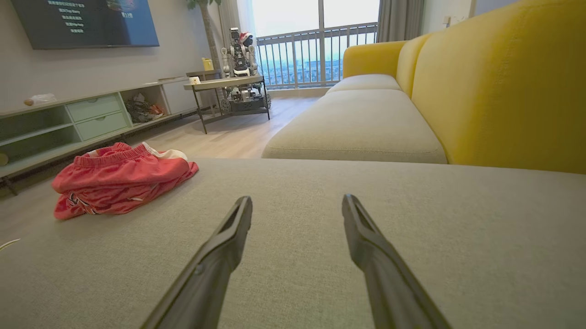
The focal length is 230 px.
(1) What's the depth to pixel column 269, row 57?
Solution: approximately 4.06 m
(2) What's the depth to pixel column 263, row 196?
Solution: approximately 0.37 m
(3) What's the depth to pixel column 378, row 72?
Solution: approximately 2.59 m
